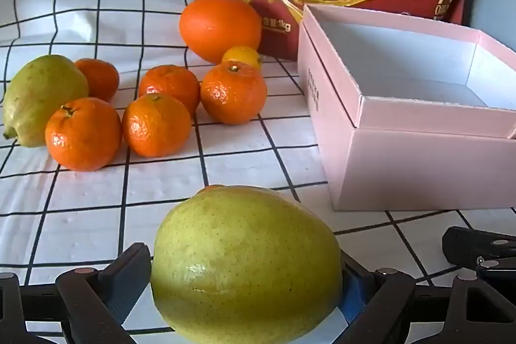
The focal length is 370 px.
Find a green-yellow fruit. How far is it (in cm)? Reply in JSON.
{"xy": [247, 274], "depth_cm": 9.8}
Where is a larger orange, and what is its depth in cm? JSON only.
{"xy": [217, 23], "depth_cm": 31.7}
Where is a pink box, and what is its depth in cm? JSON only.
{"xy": [417, 105], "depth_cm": 15.7}
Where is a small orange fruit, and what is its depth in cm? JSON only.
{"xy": [83, 132], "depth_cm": 19.8}
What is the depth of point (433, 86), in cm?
32.3
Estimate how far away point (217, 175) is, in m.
0.216
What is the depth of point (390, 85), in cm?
31.7
